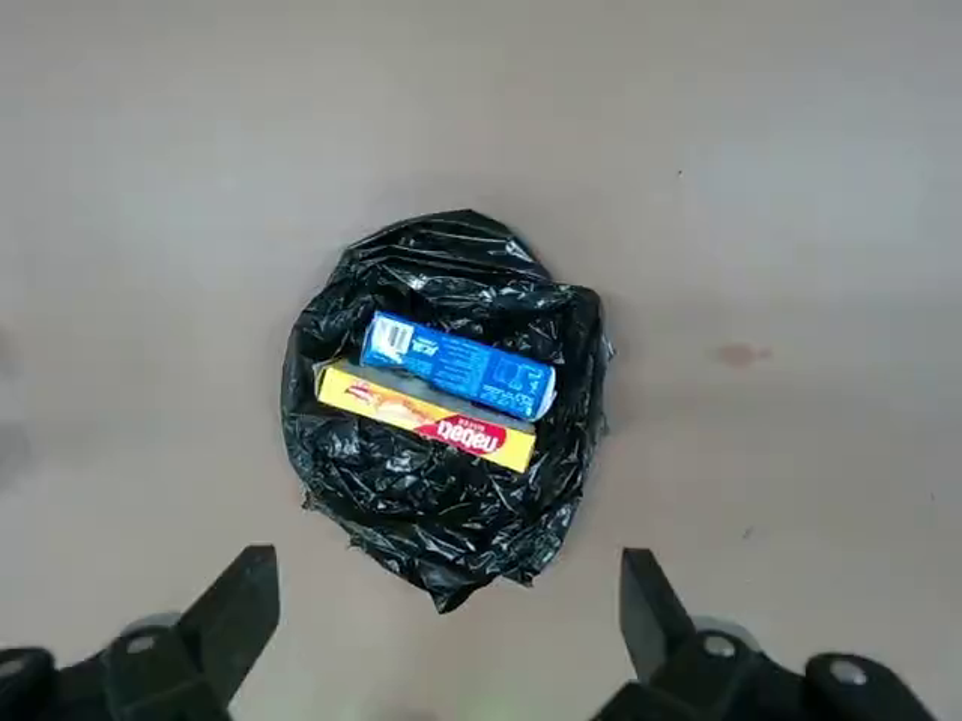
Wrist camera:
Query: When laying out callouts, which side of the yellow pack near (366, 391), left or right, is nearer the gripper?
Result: right
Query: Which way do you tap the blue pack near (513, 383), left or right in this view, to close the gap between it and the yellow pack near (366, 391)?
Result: left
